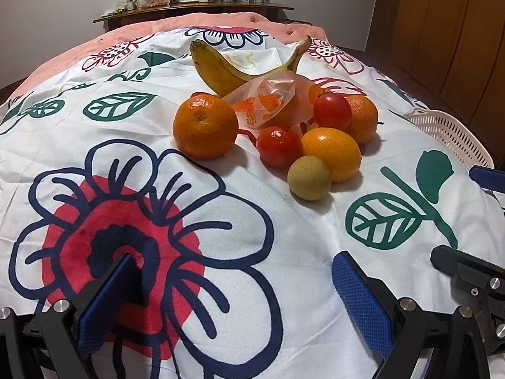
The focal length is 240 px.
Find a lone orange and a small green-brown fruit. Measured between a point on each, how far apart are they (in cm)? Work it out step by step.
Lone orange: at (205, 127), depth ≈ 13.1 cm
Small green-brown fruit: at (309, 178), depth ≈ 13.3 cm
Offset in the image plane ≈ 6.6 cm
Depth offset = 13.3 − 13.1 = 0.2 cm
Distance = √(offset in the image plane² + depth offset²) = √(6.6² + 0.2²) = 6.6 cm
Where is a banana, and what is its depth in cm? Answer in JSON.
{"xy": [231, 72], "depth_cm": 20.5}
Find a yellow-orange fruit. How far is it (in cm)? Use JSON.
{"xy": [332, 153], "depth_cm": 14.4}
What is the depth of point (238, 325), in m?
0.08
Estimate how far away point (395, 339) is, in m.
0.05
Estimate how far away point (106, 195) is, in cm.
11.8
